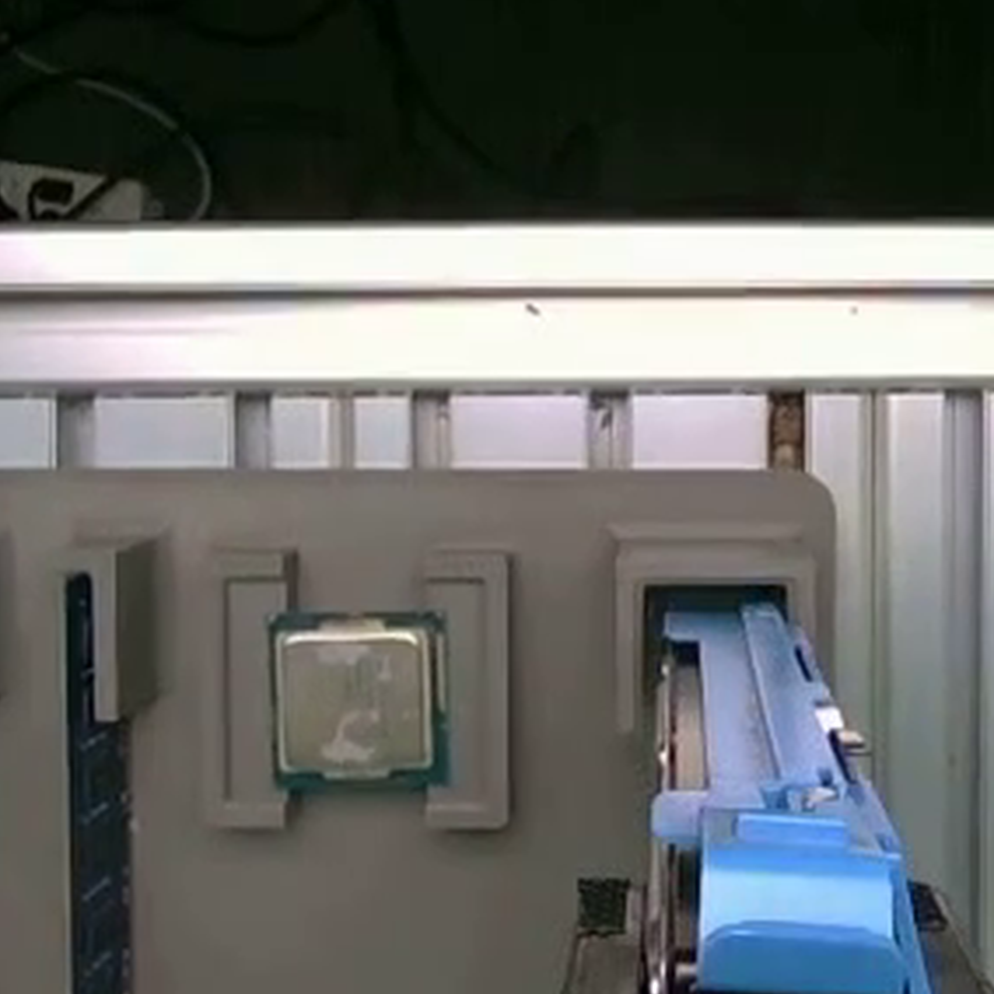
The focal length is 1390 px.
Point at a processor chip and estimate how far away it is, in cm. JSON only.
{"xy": [358, 694], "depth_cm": 29.1}
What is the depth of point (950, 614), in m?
0.314
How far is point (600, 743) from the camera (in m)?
0.305
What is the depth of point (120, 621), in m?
0.281
